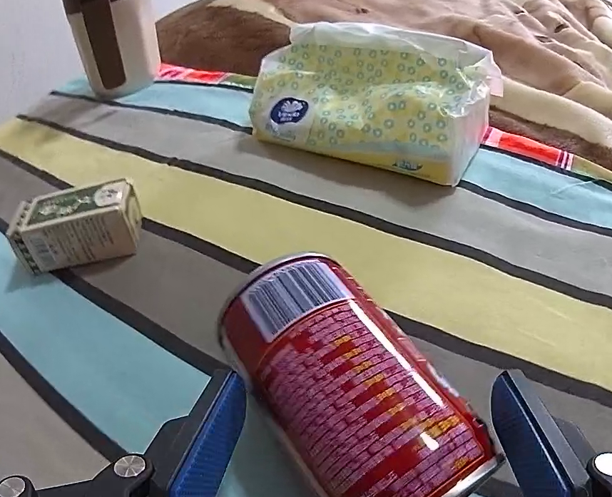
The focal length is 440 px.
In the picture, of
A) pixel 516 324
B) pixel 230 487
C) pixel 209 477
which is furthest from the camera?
pixel 516 324

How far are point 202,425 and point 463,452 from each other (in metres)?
0.06

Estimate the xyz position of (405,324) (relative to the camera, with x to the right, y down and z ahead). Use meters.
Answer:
(0.039, 0.030, 0.170)

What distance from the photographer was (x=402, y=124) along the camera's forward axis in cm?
21.8

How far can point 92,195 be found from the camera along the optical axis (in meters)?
0.20

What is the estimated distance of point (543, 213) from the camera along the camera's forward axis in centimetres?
21.1

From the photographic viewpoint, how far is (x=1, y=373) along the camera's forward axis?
0.546 feet

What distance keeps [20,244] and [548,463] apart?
9.40 inches

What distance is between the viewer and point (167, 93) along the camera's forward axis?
35.8 centimetres

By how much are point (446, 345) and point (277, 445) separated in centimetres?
7.5

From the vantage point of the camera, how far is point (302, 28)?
0.858ft

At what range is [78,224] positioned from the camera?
195 mm

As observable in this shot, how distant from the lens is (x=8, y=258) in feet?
0.73

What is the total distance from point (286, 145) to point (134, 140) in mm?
122

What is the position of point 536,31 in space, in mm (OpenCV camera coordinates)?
(390, -391, 625)

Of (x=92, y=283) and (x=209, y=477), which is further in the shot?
(x=92, y=283)

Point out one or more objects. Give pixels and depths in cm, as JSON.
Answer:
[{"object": "striped table", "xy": [503, 280], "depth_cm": 18.1}, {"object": "red can", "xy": [368, 401], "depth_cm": 9.9}, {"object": "small green carton", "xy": [79, 223], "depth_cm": 19.6}, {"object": "brown-and-cream mug", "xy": [111, 23], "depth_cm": 29.2}, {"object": "yellow tissue pack", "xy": [375, 102], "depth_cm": 23.0}]

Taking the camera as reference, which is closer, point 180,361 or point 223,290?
point 180,361
